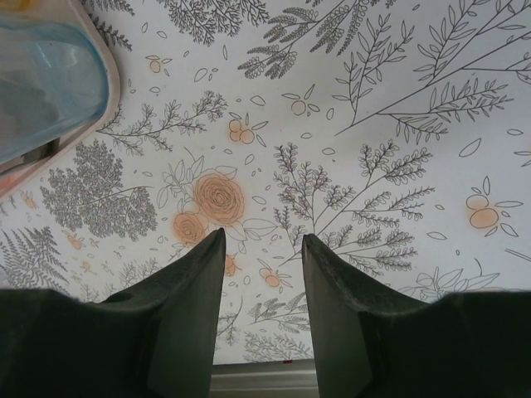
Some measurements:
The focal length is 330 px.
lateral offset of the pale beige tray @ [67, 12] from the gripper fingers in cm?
left 12.1
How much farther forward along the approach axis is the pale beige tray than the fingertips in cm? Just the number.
13.2
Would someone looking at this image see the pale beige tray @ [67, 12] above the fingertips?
yes
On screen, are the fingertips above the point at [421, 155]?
no
